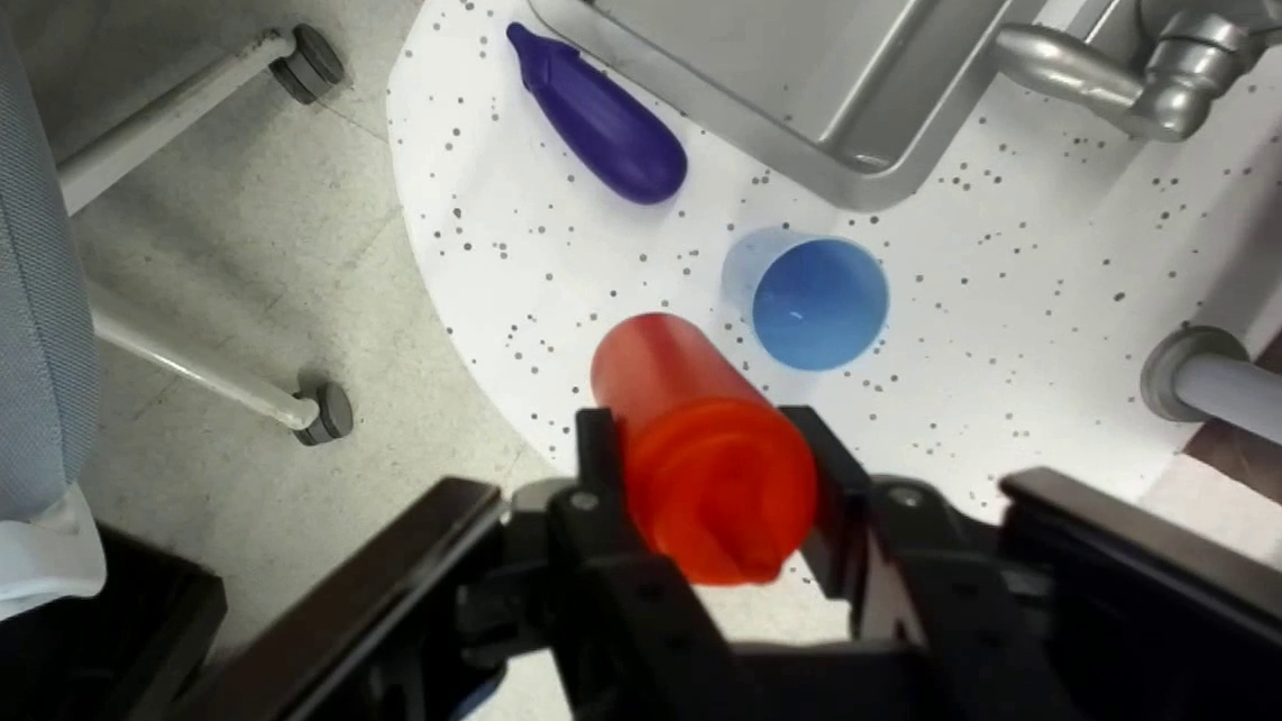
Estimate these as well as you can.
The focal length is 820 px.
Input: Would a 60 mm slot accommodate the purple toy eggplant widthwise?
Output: Yes
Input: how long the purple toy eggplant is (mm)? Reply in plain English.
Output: I'd put the purple toy eggplant at 88 mm.
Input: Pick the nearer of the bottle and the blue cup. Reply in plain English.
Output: The bottle is closer.
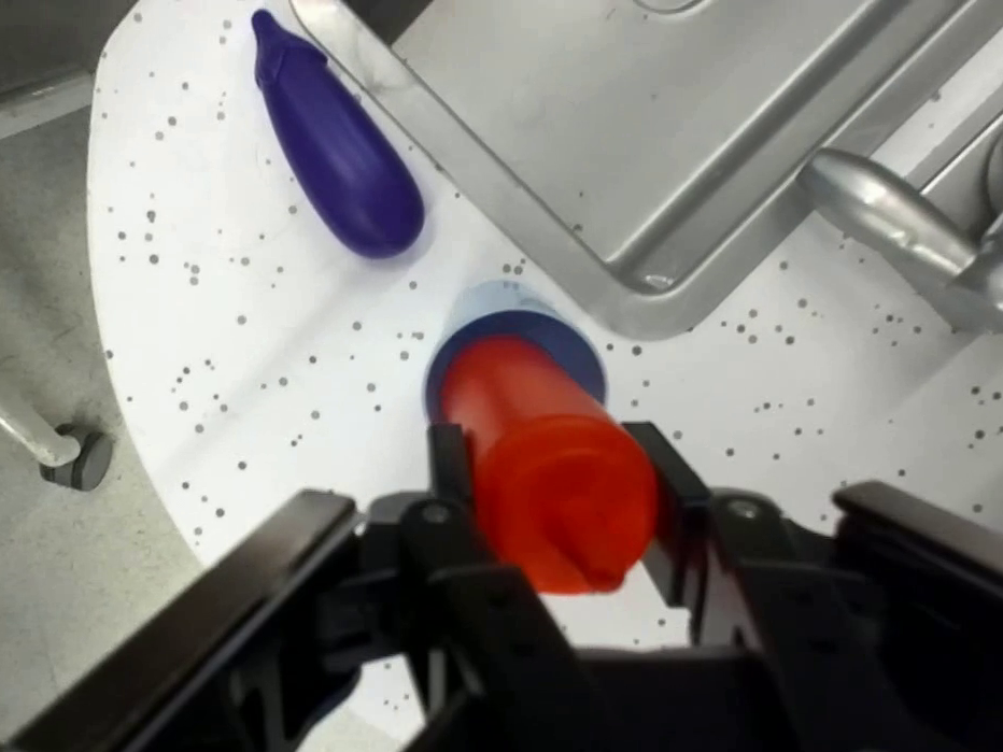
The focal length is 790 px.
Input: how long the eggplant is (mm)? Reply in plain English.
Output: I'd put the eggplant at 79 mm.
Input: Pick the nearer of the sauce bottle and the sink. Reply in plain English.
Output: The sauce bottle is closer.
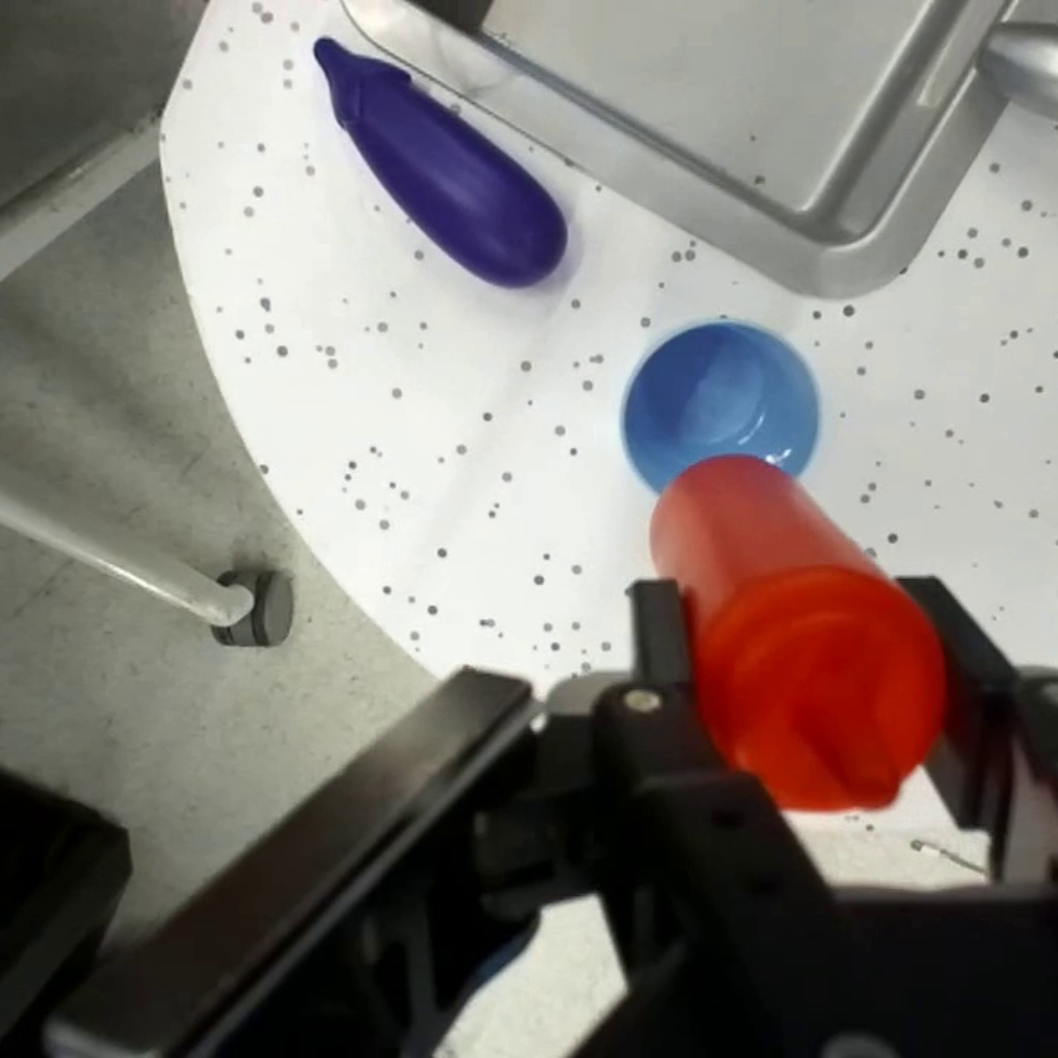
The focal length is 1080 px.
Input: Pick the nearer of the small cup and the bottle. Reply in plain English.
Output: The bottle is closer.
